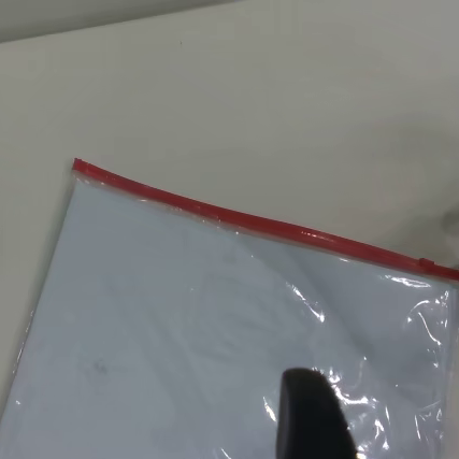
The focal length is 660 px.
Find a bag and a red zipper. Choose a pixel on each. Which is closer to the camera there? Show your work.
Bag: at (177, 344), depth ≈ 46.4 cm
Red zipper: at (252, 220), depth ≈ 51.9 cm
Compare the depths: 46.4 < 51.9
Closer to the camera: bag
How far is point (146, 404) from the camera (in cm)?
44.0
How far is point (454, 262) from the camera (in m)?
0.54
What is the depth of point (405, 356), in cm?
49.9
